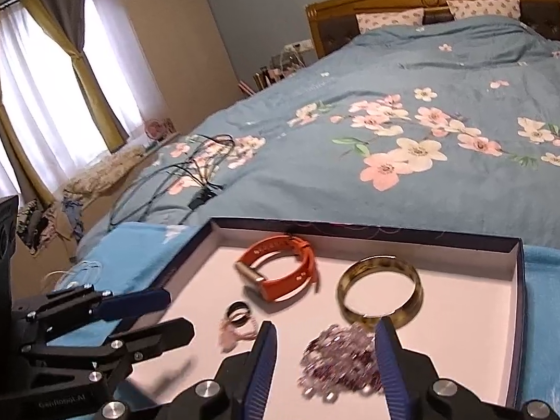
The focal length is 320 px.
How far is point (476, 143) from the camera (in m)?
0.50
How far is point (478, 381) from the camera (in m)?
0.16
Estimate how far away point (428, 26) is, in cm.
140.3
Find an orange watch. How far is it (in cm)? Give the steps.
Pixel: (277, 288)
Edge pixels: (246, 280), (312, 250)
Size in the image = sqrt((312 - 246)^2 + (280 - 250)^2) = 72 px
Physical size ≈ 5.9 cm
Distance from the camera = focal length * physical size / size in the image = 320 * 5.9 / 72 = 26.2 cm
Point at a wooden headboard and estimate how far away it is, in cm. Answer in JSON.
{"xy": [329, 15], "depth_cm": 179.7}
